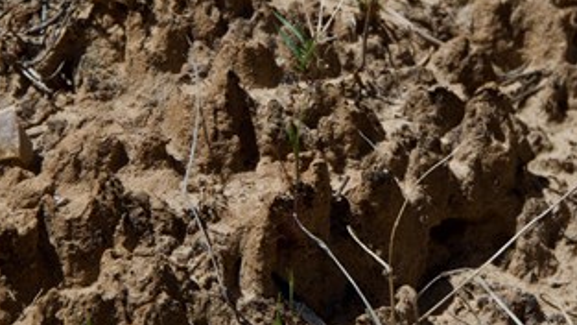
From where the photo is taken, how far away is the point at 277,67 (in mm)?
3456

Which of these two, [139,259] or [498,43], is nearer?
[139,259]

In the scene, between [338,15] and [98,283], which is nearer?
[98,283]

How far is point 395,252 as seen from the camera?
3287 mm

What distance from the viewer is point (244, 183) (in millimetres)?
3257

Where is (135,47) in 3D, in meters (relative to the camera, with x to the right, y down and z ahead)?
(-0.34, -0.25, 3.44)

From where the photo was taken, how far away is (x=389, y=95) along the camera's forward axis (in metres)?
3.52

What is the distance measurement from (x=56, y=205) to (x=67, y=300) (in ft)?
0.66

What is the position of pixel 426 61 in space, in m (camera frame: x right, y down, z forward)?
(0.32, -0.23, 3.62)

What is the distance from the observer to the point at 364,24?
3.62 m

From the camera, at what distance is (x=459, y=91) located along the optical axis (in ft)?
11.8

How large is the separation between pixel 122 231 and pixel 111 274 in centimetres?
10

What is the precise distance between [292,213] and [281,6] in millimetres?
677

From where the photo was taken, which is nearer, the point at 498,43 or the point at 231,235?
the point at 231,235

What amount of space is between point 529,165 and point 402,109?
0.32m

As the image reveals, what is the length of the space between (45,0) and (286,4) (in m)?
0.56

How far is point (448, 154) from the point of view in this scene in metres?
3.42

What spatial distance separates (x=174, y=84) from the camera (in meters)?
3.40

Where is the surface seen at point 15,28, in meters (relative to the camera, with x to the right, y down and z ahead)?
(-0.62, -0.30, 3.52)

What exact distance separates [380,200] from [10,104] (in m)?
0.84

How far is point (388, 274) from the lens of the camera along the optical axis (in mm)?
2977
